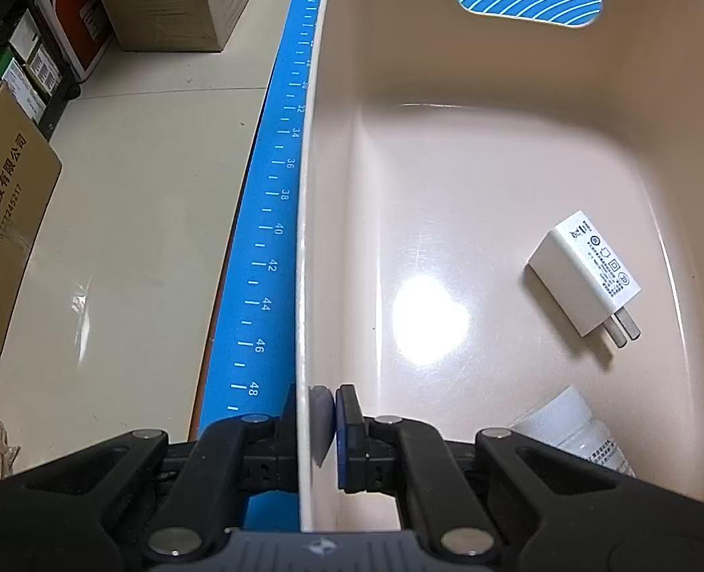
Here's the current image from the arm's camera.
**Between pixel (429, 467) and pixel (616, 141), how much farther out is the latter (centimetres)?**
19.0 centimetres

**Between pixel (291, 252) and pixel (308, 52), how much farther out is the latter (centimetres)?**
5.4 centimetres

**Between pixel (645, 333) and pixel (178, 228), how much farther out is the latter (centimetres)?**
54.3 centimetres

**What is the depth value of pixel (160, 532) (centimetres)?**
5.9 centimetres

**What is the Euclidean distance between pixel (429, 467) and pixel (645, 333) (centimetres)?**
19.9 centimetres

